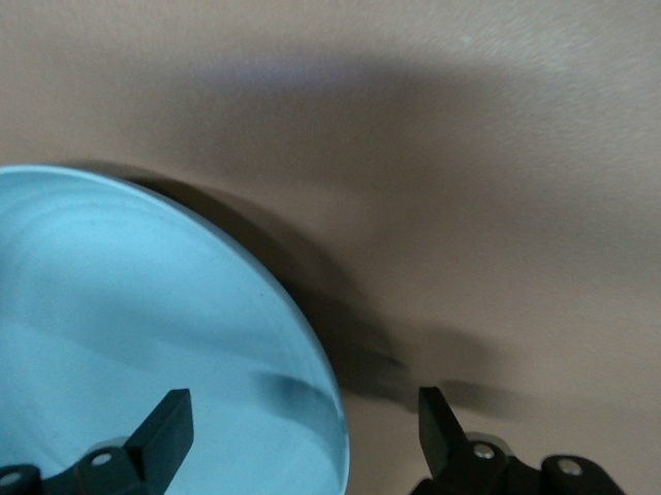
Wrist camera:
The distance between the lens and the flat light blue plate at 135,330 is 17.2 cm.
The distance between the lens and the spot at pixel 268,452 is 17.8 cm.
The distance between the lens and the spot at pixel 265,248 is 14.5 cm.
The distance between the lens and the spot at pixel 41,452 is 20.9 cm.
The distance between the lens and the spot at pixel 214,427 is 18.1 cm.
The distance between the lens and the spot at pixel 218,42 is 12.3 cm.
